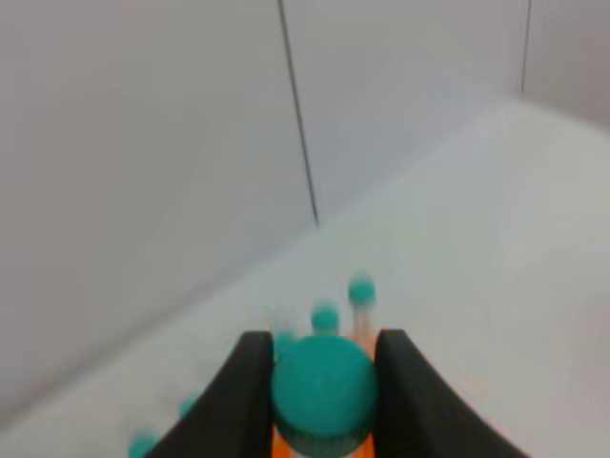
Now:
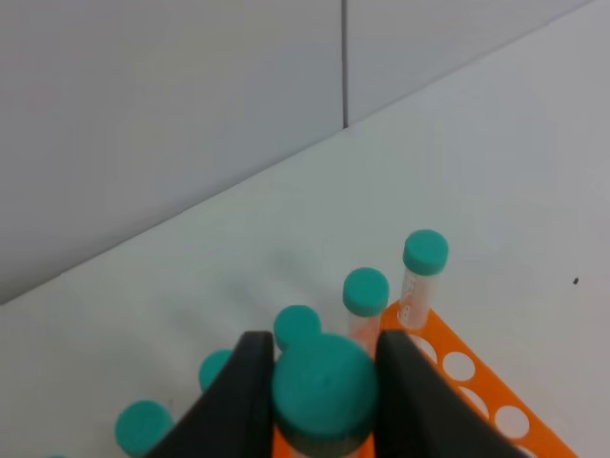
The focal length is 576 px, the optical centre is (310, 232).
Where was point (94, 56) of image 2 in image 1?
[175, 197]
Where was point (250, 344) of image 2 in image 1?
on the gripper
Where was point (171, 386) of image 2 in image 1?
hidden
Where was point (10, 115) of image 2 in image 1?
[123, 240]
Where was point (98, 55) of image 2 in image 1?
[177, 197]
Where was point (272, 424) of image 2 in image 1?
on the gripper
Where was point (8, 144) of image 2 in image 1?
[120, 259]
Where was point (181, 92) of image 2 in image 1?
[230, 213]
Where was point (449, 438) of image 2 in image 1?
on the gripper
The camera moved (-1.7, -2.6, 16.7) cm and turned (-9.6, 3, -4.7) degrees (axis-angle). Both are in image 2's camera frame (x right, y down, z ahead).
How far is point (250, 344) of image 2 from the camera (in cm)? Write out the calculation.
In image 1: it moves with the camera, so can't triangulate
Estimated depth ≈ 11.2 cm
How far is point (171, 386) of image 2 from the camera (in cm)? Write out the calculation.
In image 1: hidden, so can't triangulate
Estimated depth ≈ 40.5 cm
